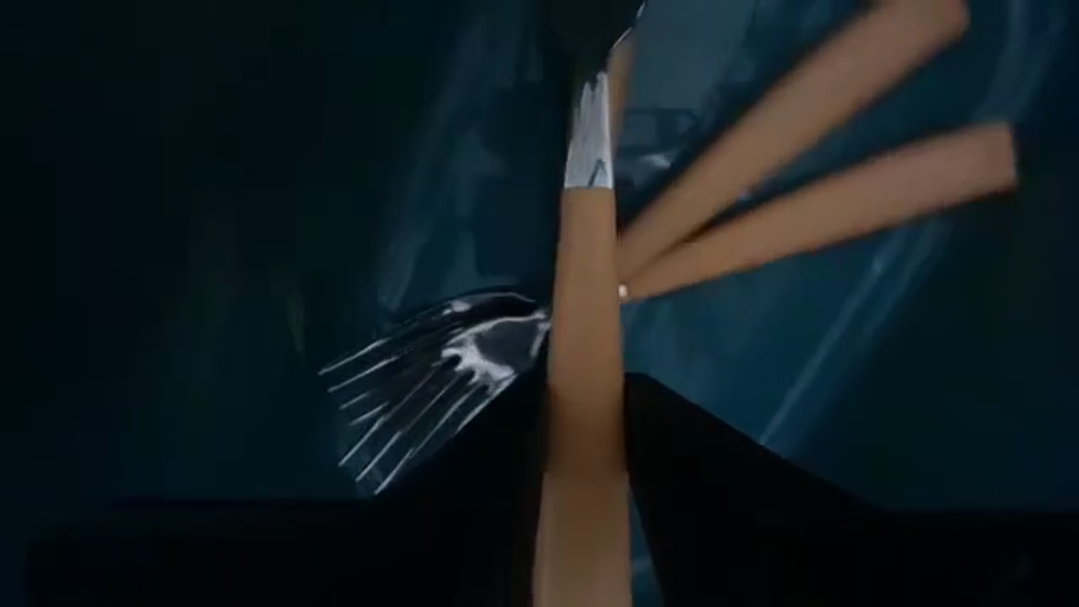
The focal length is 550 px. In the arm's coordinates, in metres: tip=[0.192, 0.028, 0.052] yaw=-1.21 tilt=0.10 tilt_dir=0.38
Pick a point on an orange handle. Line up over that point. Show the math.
Orange handle: at (579, 338)
Where the gripper would land: (593, 403)
Gap right in the picture ≈ -0.003 m
Gap up in the picture ≈ 0.015 m
Picture right, in the arm's axes = (cos(yaw), sin(yaw)) = (cos(-1.21), sin(-1.21)) = (0.353, -0.936)
Picture up, in the arm's axes = (-sin(yaw), cos(yaw)) = (0.936, 0.353)
Move = gap right × picture right + gap up × picture up = -0.003 × (0.353, -0.936) + 0.015 × (0.936, 0.353) = (0.013, 0.008) m
Goal = tip + move = (0.192, 0.028) + (0.013, 0.008) = (0.205, 0.036) m
Length of the move = √(0.013² + 0.008²) = 0.015 m
Lined up before moving (within 0.02 m)? 0.015 < 0.02, so yes
